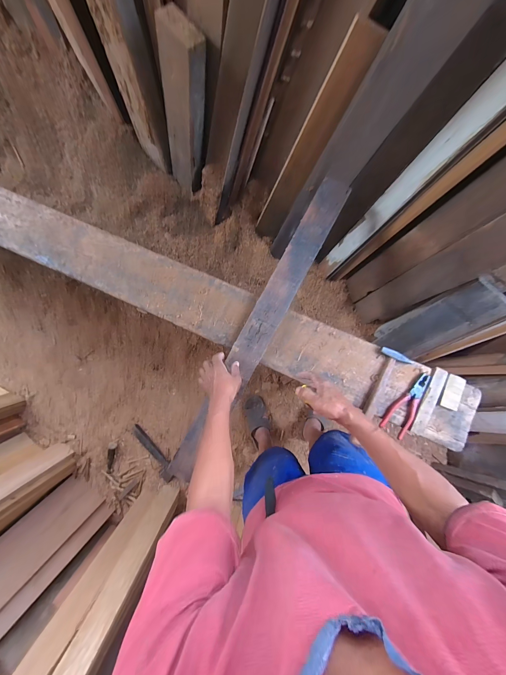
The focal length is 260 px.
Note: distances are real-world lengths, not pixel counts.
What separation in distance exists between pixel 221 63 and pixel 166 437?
1496mm

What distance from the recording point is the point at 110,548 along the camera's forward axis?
1020 millimetres

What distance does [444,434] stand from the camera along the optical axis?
725 mm

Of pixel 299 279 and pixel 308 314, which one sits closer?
pixel 299 279

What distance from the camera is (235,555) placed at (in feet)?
1.15

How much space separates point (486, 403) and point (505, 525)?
908 mm

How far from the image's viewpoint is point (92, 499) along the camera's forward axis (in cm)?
138.9

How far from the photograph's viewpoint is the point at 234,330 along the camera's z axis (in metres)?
0.78

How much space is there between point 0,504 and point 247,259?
150.2 cm

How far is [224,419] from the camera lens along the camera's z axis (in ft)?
1.89

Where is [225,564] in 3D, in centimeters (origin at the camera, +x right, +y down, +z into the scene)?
(-3.4, 27.6, 31.4)

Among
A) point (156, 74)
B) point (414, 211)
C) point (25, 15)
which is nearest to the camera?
point (414, 211)

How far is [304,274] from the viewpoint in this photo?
753mm

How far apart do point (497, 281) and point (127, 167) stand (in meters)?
1.44

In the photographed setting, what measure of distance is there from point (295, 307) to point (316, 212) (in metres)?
0.56

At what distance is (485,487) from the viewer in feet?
3.27

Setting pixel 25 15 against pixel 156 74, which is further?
pixel 25 15

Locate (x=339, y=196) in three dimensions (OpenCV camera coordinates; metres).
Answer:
(0.252, -0.411, 0.752)

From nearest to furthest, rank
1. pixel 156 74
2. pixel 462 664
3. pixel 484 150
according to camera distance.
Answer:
pixel 462 664 → pixel 484 150 → pixel 156 74

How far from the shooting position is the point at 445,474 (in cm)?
110.1

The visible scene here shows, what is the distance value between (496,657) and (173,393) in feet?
4.50

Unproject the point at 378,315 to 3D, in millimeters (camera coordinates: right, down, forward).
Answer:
(579, -100, 1190)
